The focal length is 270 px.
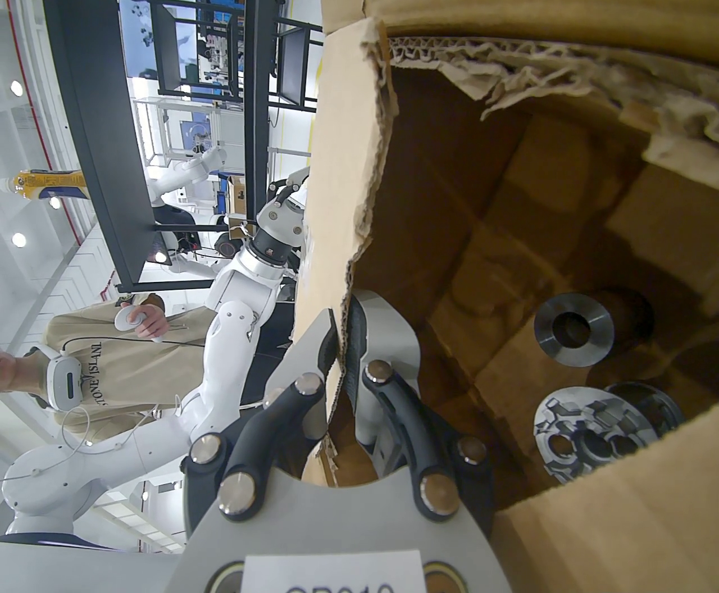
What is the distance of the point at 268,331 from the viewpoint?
852 millimetres

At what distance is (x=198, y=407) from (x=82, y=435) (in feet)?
1.72

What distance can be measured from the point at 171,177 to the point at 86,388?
0.97m

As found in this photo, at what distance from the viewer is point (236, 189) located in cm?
151.3

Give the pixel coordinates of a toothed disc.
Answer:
(591, 434)

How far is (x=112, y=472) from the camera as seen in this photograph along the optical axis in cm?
44.6

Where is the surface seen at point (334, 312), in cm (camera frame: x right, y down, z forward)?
(-0.8, 1.0, 11.2)

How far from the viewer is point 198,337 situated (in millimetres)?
762

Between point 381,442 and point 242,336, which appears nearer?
point 381,442

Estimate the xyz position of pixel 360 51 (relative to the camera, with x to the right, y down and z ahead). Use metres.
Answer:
(0.002, -0.069, 0.076)

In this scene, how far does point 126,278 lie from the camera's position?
0.63 metres

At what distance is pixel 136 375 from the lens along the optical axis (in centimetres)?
71.0

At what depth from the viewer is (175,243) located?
4.441ft

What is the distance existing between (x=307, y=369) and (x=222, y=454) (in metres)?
0.03

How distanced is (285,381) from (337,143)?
0.09m

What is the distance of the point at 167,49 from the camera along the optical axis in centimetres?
109.6

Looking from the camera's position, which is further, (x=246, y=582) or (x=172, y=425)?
(x=172, y=425)

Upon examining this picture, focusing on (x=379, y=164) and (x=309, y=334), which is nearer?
(x=379, y=164)

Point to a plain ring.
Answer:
(572, 329)
